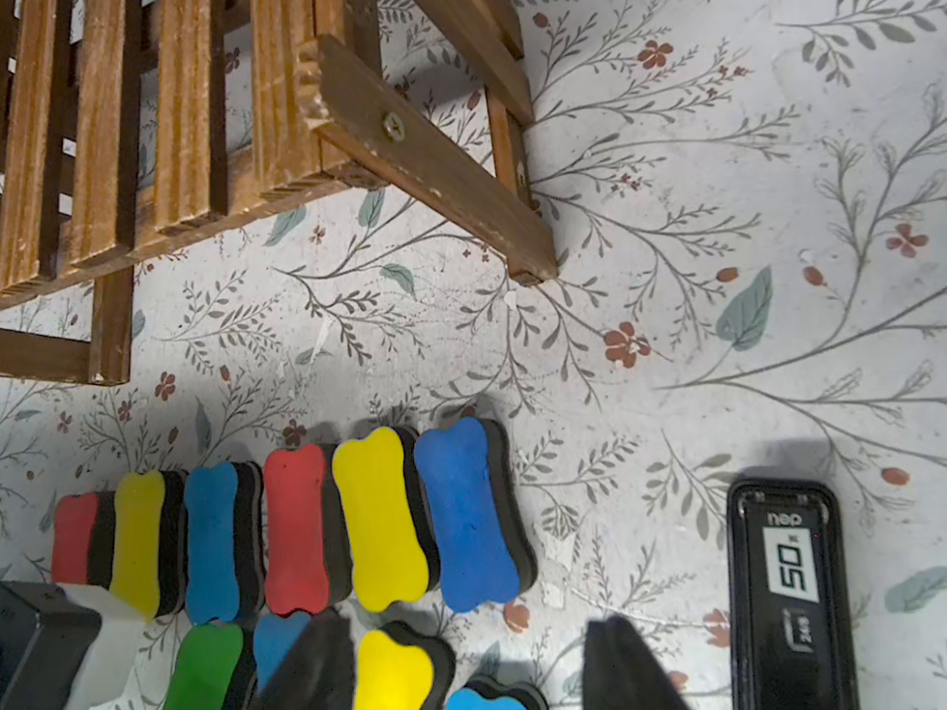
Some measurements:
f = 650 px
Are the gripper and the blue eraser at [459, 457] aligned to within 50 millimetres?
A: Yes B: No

B

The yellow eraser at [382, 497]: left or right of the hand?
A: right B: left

B

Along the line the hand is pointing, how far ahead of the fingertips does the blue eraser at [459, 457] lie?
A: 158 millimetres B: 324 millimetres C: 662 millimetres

A

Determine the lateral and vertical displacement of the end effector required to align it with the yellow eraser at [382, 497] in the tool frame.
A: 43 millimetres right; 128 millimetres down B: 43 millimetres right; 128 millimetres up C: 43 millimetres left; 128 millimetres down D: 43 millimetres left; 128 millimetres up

C

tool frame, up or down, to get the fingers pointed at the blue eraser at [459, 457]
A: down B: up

A

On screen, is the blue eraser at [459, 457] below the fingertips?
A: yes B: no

B

